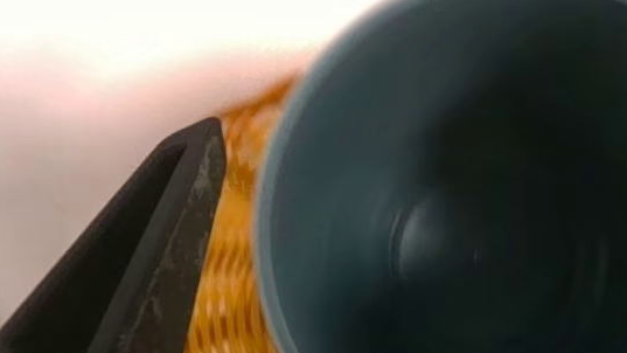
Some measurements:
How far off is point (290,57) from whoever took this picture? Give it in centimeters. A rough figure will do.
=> 23 cm.
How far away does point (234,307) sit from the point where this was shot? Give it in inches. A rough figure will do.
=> 8 in.
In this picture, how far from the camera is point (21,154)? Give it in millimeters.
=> 242 mm.
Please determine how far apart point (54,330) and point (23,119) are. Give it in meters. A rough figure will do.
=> 0.17 m.
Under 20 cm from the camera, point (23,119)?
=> No.
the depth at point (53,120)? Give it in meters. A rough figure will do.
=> 0.24 m.
